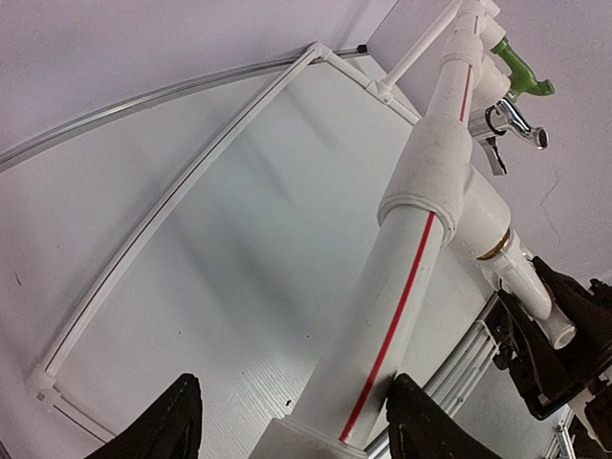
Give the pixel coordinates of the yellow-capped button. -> not in frame
